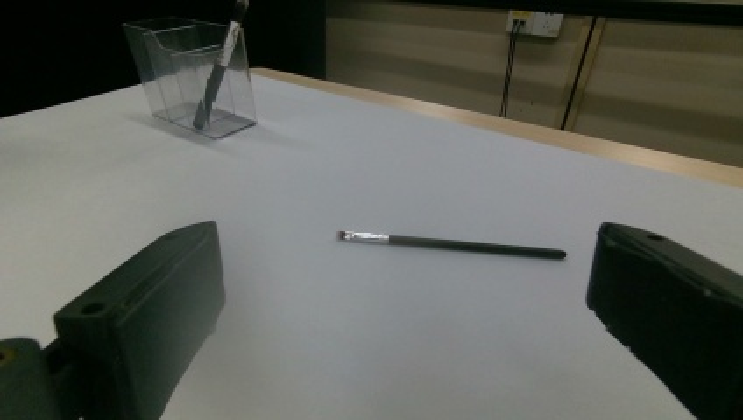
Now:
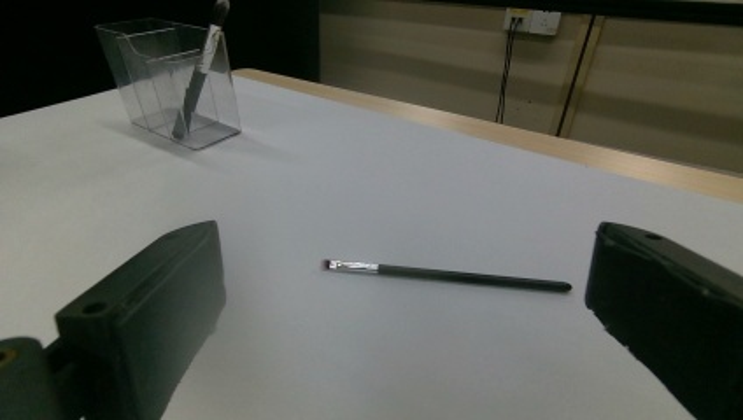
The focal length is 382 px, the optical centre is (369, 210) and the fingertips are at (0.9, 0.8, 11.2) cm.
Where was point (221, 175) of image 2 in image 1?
[240, 161]
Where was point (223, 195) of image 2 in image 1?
[242, 178]
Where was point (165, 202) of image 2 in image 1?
[189, 184]
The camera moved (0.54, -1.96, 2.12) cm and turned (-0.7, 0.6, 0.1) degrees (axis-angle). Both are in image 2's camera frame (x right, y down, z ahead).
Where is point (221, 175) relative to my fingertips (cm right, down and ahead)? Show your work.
Match in image 1: (240, 161)
Lens distortion: small
With the camera's turn undone = (240, 161) rotated by (0.7, -0.6, -0.1) degrees = (235, 156)
Disparity in y = 156 − 175 = -19 px
Pixels from centre = 156 − 210 = -54 px
Depth = (focal length × move down − pixels from centre × move ahead) / disparity = (382 × (-1.96) − (-54) × 2.12) / (-19) = (-748.72 − (-114.48)) / (-19) = -634.24 / (-19) = 33.4 cm
Right of the camera = (x − centre x) × depth / focal length = (221 − 369) × 33.4 / 382 = -12.9 cm
Down from the camera = (y − centre y) × depth / focal length = (175 − 210) × 33.4 / 382 = -3.1 cm
From the fingertips = (right, down, depth) − fingertips = (-12.9, -3.1, 33.4) − (0.9, 0.8, 11.2) = (-13.8, -3.9, 22.2) cm
Between the fingers? no
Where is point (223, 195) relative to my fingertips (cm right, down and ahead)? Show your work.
Match in image 1: (242, 178)
Lens distortion: small
With the camera's turn undone = (242, 178) rotated by (0.7, -0.6, -0.1) degrees = (237, 173)
Disparity in y = 173 − 195 = -22 px
Pixels from centre = 173 − 210 = -37 px
Depth = (focal length × move down − pixels from centre × move ahead) / disparity = (382 × (-1.96) − (-37) × 2.12) / (-22) = (-748.72 − (-78.44)) / (-22) = -670.28 / (-22) = 30.5 cm
Right of the camera ≈ -11.8 cm
Down from the camera ≈ -1.3 cm
From the fingertips = (right, down, depth) − fingertips = (-11.8, -1.3, 30.5) − (0.9, 0.8, 11.2) = (-12.7, -2.1, 19.3) cm
Between the fingers? no
